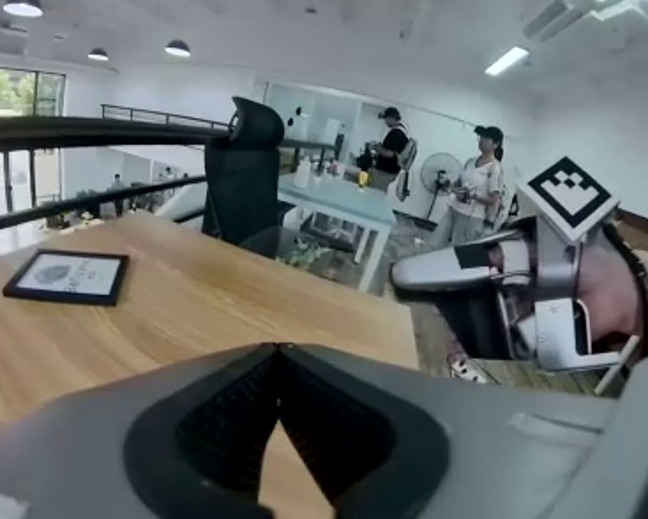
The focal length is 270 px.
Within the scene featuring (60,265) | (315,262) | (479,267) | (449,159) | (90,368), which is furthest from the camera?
(449,159)

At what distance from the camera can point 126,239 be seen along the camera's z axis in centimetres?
53.4

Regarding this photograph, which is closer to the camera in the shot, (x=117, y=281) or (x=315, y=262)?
(x=117, y=281)

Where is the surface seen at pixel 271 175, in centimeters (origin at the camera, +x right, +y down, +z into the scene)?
(-22.1, -35.5, 106.9)

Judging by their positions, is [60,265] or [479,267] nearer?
[479,267]

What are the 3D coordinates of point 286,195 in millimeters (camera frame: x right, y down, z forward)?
(-201, -355, 1423)

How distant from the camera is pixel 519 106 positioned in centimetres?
422.3

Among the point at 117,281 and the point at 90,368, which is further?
the point at 117,281

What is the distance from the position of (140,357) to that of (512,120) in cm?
640.8

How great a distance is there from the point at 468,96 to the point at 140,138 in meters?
5.835

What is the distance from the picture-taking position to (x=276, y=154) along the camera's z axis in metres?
1.087

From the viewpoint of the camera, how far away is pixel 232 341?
40.3 cm

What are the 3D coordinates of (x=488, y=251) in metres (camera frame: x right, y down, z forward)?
(0.130, -0.003, 0.200)

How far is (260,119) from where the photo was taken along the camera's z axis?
0.837m

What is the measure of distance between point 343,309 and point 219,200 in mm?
504

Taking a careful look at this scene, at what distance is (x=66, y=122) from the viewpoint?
40.4cm

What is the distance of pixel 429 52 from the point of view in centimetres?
415.2

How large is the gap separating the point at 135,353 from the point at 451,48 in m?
6.230

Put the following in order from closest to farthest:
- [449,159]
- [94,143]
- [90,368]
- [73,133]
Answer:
1. [90,368]
2. [73,133]
3. [94,143]
4. [449,159]

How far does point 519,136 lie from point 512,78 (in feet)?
3.779

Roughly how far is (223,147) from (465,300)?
78.8 centimetres

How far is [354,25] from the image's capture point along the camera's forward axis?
410.3 centimetres

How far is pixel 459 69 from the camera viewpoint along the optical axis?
13.798 ft
